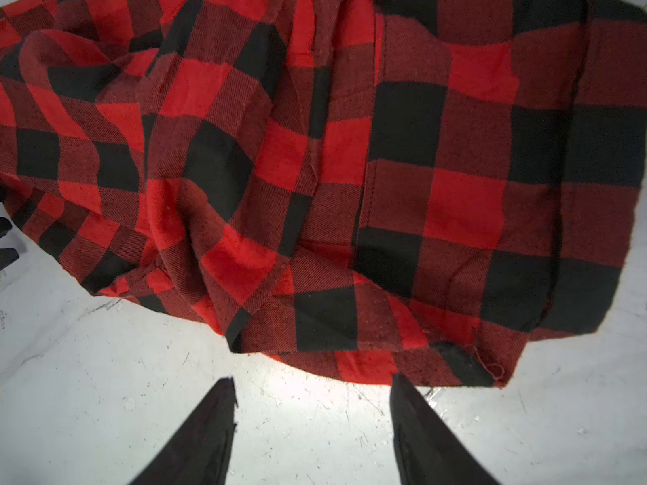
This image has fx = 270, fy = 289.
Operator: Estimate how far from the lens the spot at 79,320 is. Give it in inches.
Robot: about 11.5 in
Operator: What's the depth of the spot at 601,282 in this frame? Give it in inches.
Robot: about 6.0 in
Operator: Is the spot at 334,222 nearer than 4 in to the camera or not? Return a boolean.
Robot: false
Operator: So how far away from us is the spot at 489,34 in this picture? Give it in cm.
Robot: about 16.2 cm
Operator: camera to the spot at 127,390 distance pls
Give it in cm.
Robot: about 27.3 cm
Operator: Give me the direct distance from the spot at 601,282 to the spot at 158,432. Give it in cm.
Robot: about 36.3 cm
